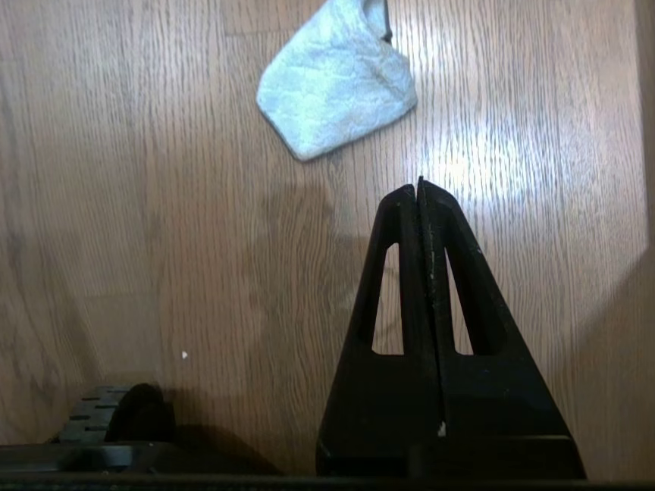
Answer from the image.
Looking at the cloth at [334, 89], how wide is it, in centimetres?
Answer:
Approx. 16.4 centimetres
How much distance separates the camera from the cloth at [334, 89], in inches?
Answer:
Approx. 20.9 inches
